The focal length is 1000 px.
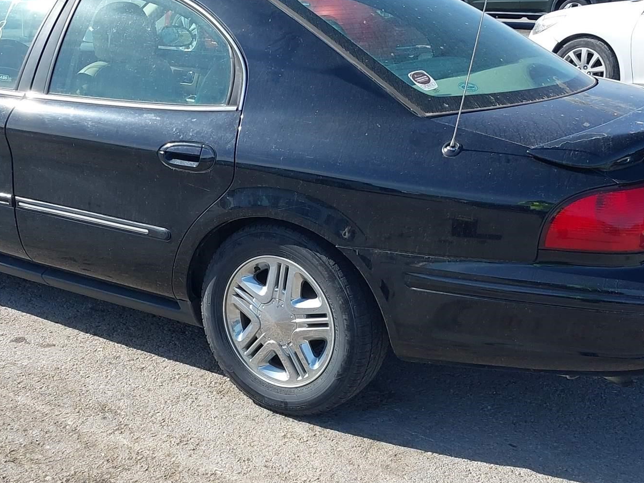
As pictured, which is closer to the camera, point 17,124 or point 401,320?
point 401,320

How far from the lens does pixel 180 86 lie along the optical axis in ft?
12.1

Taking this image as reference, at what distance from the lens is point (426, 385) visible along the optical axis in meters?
3.90

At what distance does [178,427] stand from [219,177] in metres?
0.90

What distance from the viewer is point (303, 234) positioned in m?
3.38

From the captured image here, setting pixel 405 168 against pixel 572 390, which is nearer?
pixel 405 168

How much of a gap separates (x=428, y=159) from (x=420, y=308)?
0.48 meters

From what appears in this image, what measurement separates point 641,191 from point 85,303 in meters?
2.68

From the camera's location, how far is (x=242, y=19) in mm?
3590

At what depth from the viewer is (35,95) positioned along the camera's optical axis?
4.01m

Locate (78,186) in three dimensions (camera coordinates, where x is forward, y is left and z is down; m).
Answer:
(3.84, 0.94, -0.21)

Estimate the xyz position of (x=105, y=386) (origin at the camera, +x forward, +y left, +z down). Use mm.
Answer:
(3830, 832, 558)

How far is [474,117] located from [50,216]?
5.74 feet

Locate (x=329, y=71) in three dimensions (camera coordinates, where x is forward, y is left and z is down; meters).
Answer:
(3.39, -0.02, -0.58)

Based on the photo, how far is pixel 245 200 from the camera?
3.41m

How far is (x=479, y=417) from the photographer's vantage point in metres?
3.64

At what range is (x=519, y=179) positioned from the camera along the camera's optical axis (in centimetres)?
305

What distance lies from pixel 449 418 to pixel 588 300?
2.75 feet

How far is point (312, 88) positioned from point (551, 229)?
942 millimetres

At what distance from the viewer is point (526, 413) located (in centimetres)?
367

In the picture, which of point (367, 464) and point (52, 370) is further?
point (52, 370)
